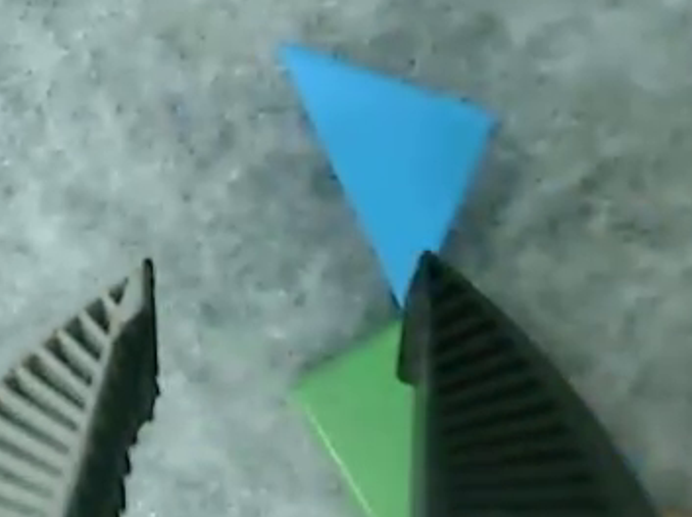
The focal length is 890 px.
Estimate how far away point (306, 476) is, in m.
0.144
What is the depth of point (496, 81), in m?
0.136
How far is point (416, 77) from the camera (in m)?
0.137
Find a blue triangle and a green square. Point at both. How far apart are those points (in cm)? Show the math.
Blue triangle: at (404, 147), depth ~ 12.9 cm
Green square: at (357, 404), depth ~ 13.7 cm
Offset across the image ~ 4.0 cm
Depth offset = 13.7 - 12.9 = 0.8 cm
Straight-line distance = sqrt(offset across the image**2 + depth offset**2) = sqrt(4.0**2 + 0.8**2) = 4.1 cm
